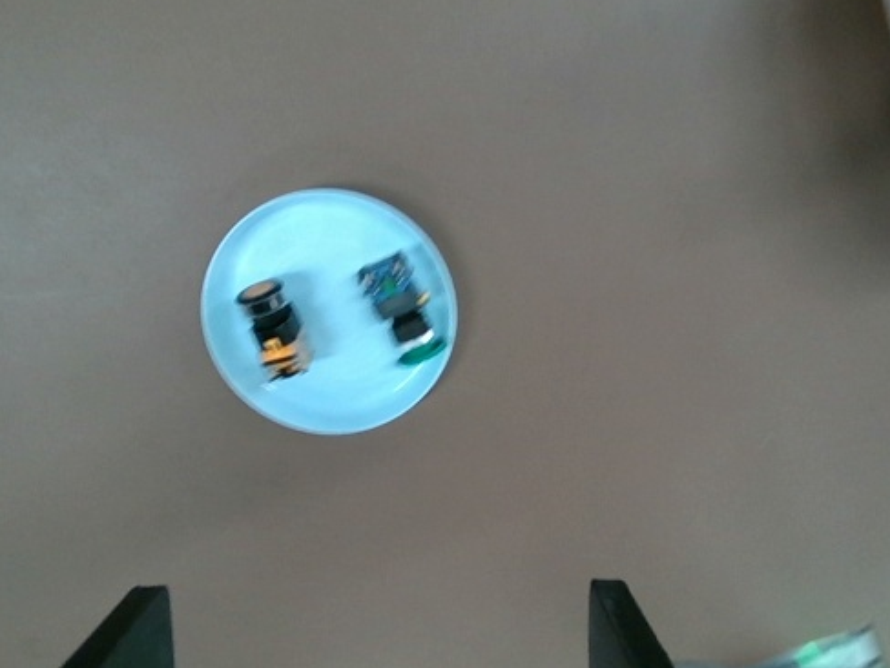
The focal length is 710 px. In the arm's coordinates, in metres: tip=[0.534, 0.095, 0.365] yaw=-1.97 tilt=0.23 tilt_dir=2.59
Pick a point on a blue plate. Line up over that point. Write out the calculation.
Blue plate: at (310, 240)
Going straight down, the gripper lands at: (431, 260)
Error right in the picture ≈ -0.087 m
Error up in the picture ≈ 0.014 m
Picture right, in the arm's axes = (cos(yaw), sin(yaw)) = (cos(-1.97), sin(-1.97)) = (-0.389, -0.921)
Picture up, in the arm's axes = (-sin(yaw), cos(yaw)) = (0.921, -0.389)
Move = error right × picture right + error up × picture up = -0.087 × (-0.389, -0.921) + 0.014 × (0.921, -0.389) = (0.047, 0.075) m
Target = tip + move = (0.534, 0.095) + (0.047, 0.075) = (0.581, 0.170) m
Length of the move = √(0.047² + 0.075²) = 0.089 m
Lined up before moving (within 0.02 m)? 0.089 ≥ 0.02, so no
